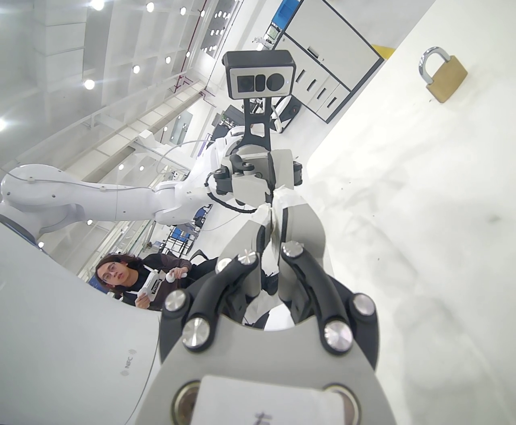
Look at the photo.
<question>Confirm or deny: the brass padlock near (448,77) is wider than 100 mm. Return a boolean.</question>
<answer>False</answer>
